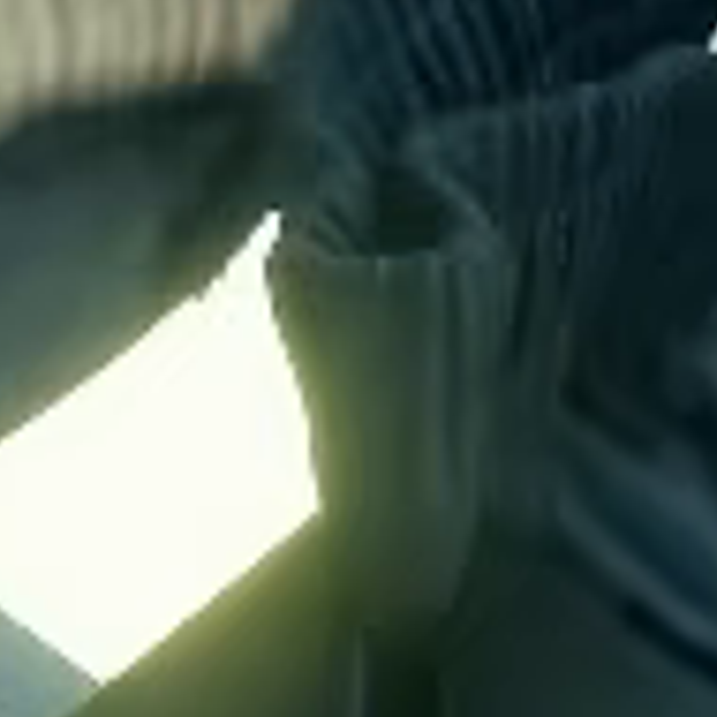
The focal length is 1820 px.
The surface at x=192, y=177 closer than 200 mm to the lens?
No
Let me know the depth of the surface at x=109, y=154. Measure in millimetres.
316 mm
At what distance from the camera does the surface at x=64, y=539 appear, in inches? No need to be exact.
13 in
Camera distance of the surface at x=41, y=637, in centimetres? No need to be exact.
33 cm
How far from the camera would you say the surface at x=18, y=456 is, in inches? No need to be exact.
13 in
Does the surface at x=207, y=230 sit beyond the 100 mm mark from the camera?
Yes
